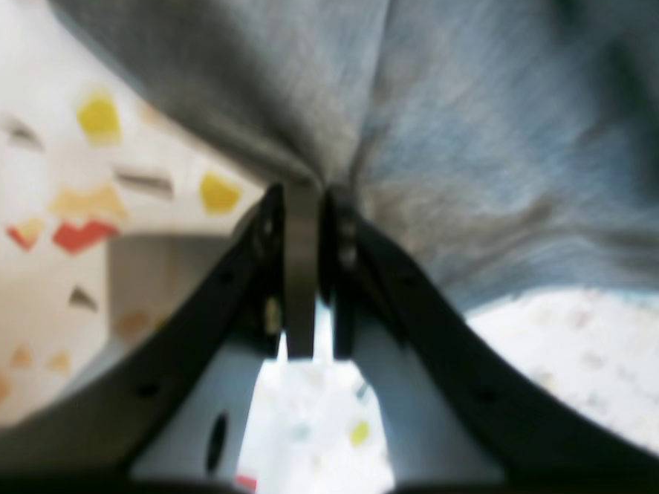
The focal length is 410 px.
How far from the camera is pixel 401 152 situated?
5.13 inches

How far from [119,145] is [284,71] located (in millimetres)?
51

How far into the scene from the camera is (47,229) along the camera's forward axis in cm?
11.2

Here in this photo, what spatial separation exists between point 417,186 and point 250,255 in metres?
0.068

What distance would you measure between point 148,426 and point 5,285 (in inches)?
3.68

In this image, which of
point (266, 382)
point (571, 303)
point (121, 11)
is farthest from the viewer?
point (571, 303)

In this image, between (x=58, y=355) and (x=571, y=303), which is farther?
(x=571, y=303)

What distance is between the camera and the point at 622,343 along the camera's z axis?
206 millimetres

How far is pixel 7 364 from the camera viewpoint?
11.6cm

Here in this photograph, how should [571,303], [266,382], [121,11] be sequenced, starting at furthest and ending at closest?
[571,303] → [266,382] → [121,11]

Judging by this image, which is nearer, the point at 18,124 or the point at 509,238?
the point at 18,124

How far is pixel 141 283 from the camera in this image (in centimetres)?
12.4

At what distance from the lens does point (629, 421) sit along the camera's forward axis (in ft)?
0.730

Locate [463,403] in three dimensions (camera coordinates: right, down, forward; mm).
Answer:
(18, 21, 56)

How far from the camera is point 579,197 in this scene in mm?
159

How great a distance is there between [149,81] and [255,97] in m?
0.029

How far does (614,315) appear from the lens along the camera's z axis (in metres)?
0.199

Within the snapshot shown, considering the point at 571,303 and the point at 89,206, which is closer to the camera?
the point at 89,206

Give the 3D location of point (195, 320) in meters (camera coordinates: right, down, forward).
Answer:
(-0.024, 0.013, 0.072)

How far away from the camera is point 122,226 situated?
11.8cm

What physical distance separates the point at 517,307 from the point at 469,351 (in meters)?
0.120

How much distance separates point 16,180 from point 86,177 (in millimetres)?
17

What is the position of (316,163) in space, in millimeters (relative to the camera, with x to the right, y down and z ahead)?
(-4, -24, 117)
